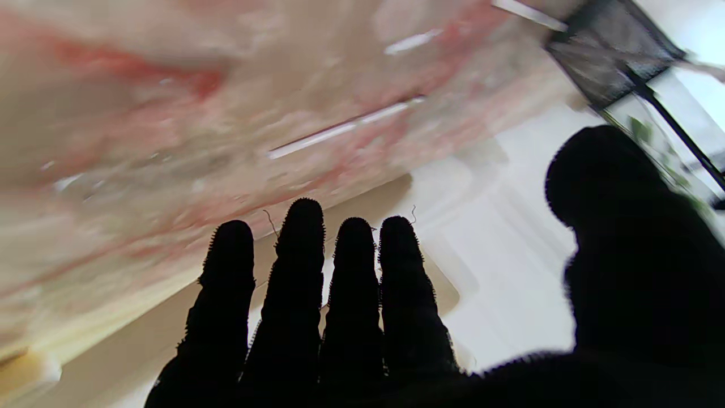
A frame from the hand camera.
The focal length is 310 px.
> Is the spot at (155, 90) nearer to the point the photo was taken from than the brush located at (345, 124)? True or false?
True.
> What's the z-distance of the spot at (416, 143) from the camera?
45.4cm.
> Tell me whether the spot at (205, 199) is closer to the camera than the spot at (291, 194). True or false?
True.
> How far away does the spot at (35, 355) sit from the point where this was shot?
39.2cm.
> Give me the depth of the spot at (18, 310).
32.1cm.
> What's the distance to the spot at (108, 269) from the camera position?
34.2cm.
